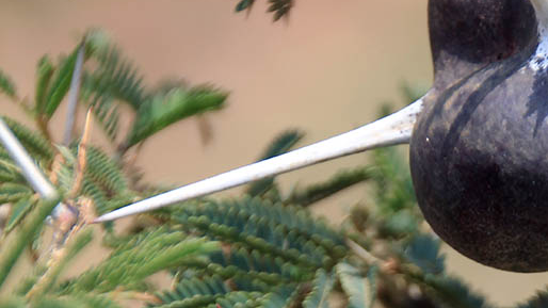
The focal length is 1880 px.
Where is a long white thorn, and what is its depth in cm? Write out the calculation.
Pixel: (284, 162)
Edges: (97, 221), (415, 118)
Apparent size = √((415 - 97)² + (221 - 118)²) = 334 px
Physical size ≈ 3.2 cm
Distance from the camera = focal length × physical size / apparent size = 1880 × 3.2 / 334 = 18.0 cm
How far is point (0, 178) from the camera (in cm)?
21.0
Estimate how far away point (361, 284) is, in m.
0.227
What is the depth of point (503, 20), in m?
0.183
